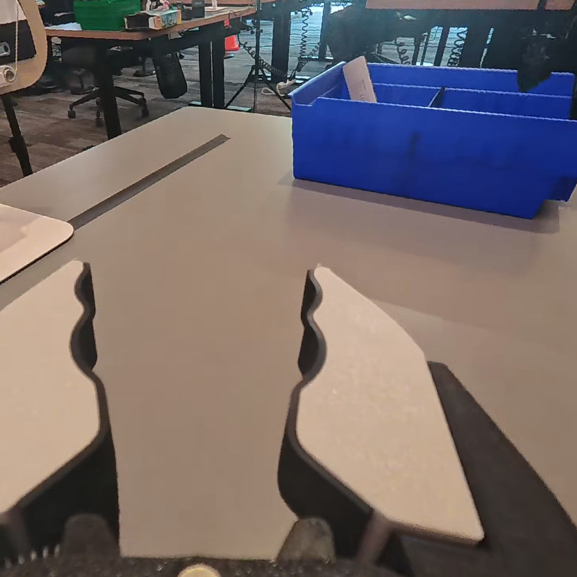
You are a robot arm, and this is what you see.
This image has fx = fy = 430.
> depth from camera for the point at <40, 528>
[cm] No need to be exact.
roughly 6 cm
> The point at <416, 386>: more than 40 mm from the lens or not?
yes
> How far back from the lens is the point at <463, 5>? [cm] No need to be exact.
roughly 156 cm
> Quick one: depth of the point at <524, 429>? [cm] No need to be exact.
roughly 29 cm
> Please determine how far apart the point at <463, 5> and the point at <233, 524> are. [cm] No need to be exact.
roughly 179 cm
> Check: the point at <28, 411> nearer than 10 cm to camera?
yes
